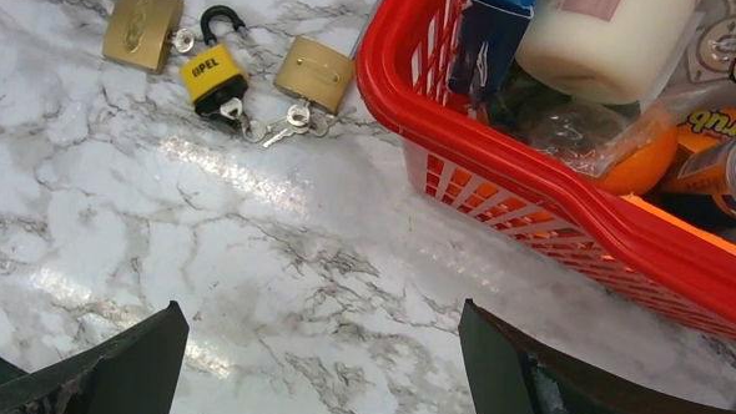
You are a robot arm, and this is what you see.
Align with the blue box at pixel <499, 18>: left or right? Answer: right
How far is the yellow padlock at pixel <215, 75> laterally from where the fingertips are (millimetres)? Answer: 91 to the left
Measure the sideways offset of the red basket at pixel <487, 141> from the jaws. Use millimetres. Answer: 56 to the right
How far does the hand need to go straight ahead to be even with the red basket at pixel <487, 141> (millimetres)? Answer: 53
